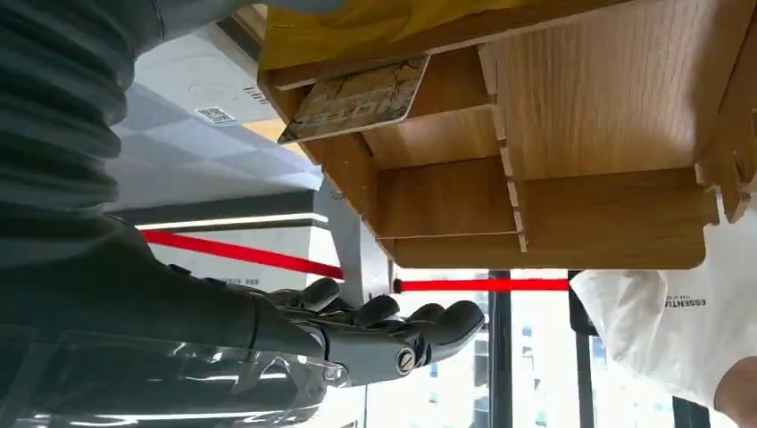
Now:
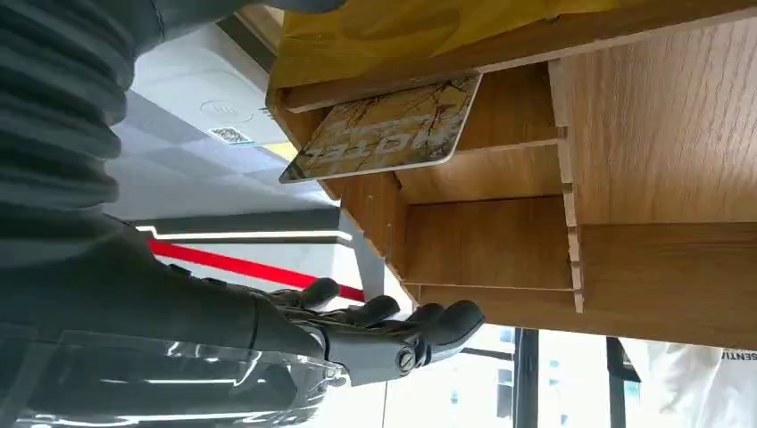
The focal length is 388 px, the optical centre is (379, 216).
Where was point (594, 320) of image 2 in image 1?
[537, 259]
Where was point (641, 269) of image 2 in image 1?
[572, 214]
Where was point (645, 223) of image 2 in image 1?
[575, 176]
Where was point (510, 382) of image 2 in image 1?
[485, 352]
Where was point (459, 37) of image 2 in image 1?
[411, 26]
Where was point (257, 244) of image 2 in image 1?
[237, 230]
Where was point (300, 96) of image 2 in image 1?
[285, 76]
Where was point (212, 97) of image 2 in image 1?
[199, 79]
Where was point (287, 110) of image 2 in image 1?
[276, 87]
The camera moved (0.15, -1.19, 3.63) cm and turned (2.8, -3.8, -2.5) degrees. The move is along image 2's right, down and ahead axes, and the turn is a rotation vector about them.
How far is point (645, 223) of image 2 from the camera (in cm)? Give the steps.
In image 1: (575, 176)
Lens distortion: small
With the camera's turn undone = (575, 176) rotated by (-2.8, 3.8, 2.5) degrees = (609, 203)
Parallax in x = 609 - 645 = -36 px
Pixels from centre = 609 - 379 = 230 px
Depth = (focal length * move right - pixels from centre * move ahead) / parallax = (388 * 0.15 - 230 * 3.63) / (-36) = (58.2 - 834.9) / (-36) = -776.7 / (-36) = 21.6 cm
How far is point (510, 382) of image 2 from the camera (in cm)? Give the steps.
In image 1: (485, 352)
Lens distortion: small
With the camera's turn undone = (485, 352) rotated by (-2.8, 3.8, 2.5) degrees = (509, 382)
Parallax in x = 509 - 510 = -1 px, too small to triangulate
Depth by eye ~ 338.7 cm
